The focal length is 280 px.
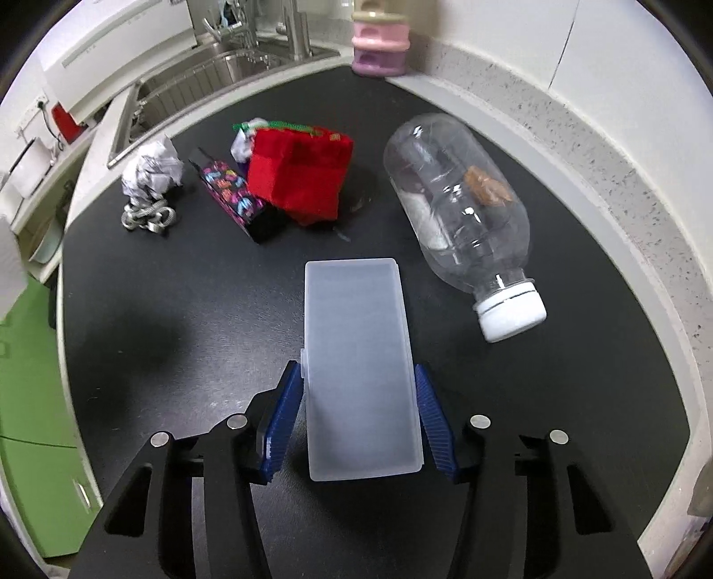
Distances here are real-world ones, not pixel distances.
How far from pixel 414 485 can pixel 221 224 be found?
199 millimetres

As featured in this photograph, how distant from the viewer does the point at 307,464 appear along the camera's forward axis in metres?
0.115

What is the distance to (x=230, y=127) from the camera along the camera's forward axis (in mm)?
223

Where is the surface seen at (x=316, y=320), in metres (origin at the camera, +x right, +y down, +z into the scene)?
(-0.020, 0.008, 0.127)

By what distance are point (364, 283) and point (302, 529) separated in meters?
0.133

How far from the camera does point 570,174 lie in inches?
7.68

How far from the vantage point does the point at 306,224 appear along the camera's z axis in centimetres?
16.4

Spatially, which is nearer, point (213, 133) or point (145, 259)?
point (145, 259)

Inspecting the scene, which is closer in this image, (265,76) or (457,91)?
(457,91)

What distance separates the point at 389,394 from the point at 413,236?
96 mm

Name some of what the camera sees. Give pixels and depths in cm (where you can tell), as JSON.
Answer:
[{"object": "red pouch", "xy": [299, 174], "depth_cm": 13.5}, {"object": "clear plastic bottle", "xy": [459, 209]}]

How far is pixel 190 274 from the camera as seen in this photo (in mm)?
155

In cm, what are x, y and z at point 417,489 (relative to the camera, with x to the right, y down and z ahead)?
(2.9, 9.1, 10.9)

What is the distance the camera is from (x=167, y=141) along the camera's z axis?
162mm

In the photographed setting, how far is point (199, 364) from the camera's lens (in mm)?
133

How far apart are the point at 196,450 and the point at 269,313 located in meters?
0.090

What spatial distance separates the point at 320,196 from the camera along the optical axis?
0.147 meters

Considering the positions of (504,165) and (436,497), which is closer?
(436,497)
